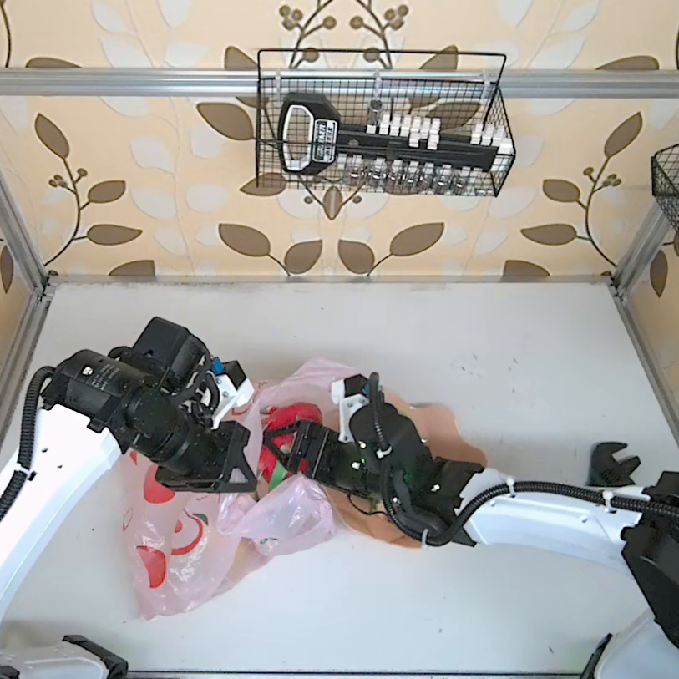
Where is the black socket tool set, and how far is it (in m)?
(387, 152), 0.859 m
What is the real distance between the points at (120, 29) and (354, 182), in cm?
40.2
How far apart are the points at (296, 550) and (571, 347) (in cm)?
66.7
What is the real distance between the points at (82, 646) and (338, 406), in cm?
39.9
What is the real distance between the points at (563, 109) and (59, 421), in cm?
90.0
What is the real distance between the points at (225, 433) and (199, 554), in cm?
20.5
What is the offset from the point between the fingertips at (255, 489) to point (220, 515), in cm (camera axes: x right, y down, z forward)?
-3.6, 2.2, -2.6
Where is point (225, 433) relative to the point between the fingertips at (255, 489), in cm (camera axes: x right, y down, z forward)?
-2.7, -7.5, -7.0
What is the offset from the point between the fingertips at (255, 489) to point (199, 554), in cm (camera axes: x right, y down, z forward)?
-7.1, 8.9, 4.4
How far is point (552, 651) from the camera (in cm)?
80.4
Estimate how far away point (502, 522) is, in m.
0.581
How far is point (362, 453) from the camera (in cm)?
66.5
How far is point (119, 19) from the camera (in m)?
0.873
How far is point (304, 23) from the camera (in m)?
0.882
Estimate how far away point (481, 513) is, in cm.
59.4
